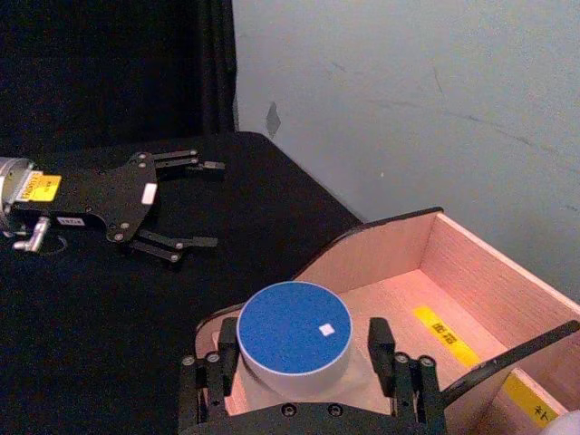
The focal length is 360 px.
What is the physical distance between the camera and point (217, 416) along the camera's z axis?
112 mm

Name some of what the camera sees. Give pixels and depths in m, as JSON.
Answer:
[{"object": "jar", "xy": [292, 338], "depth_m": 0.142}]

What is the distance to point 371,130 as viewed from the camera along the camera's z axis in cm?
45.2

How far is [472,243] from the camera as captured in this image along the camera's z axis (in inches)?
9.36

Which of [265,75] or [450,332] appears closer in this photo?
[450,332]

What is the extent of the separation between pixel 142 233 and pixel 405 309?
0.646ft

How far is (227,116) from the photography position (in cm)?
90.4

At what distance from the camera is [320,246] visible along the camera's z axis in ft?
1.474

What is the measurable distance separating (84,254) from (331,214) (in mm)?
322

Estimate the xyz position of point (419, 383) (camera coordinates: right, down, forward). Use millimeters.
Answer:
(48, 61, 129)

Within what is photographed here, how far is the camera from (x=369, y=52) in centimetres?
42.1

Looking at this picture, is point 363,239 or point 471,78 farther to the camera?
point 471,78

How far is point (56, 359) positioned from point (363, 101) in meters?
0.427

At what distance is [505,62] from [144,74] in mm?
722

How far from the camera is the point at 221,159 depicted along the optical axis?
2.169 ft

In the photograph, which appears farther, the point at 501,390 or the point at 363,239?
the point at 363,239

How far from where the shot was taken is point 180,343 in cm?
32.2

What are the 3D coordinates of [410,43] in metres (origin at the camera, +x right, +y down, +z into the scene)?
(0.125, -0.179, 0.363)
